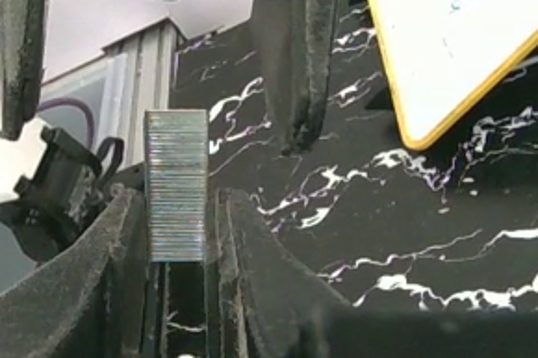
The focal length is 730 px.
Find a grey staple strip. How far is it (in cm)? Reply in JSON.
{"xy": [175, 160], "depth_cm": 14.8}
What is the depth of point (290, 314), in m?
0.082
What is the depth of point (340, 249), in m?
0.539
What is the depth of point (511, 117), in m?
0.535
